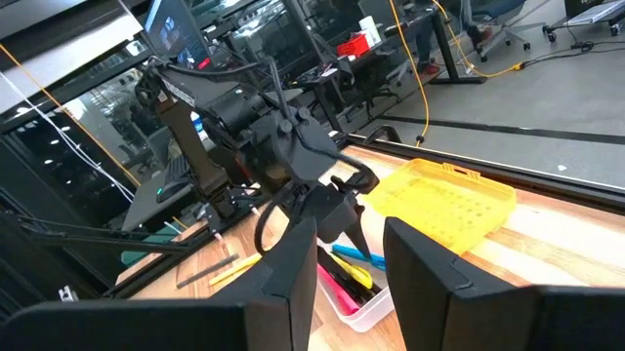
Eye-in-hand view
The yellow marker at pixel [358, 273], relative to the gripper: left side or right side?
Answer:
right
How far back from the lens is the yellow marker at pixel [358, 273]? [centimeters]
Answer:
42.0 centimetres
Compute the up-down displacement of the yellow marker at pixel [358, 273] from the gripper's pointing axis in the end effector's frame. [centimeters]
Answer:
21.5 centimetres down
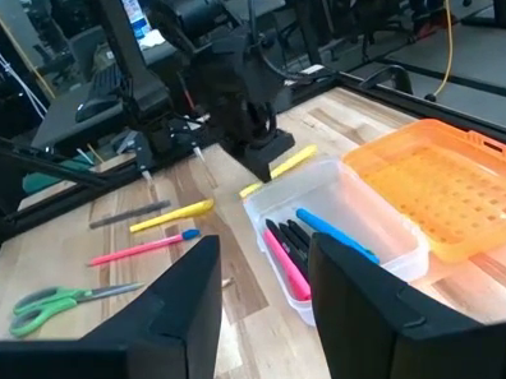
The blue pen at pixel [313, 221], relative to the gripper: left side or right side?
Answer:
right
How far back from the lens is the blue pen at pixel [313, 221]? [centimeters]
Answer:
46.6 centimetres
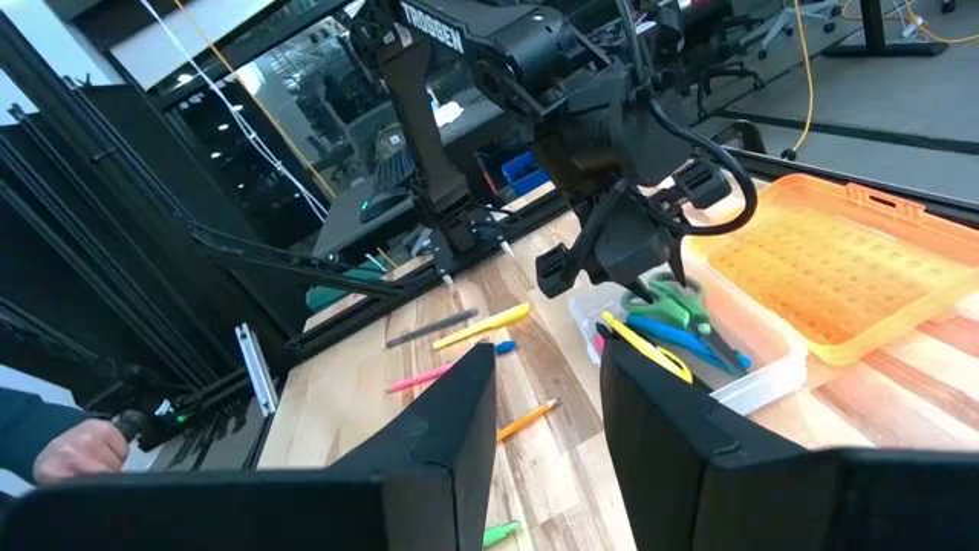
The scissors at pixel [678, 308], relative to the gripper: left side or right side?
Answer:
right
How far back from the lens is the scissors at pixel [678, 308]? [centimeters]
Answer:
44.6 centimetres
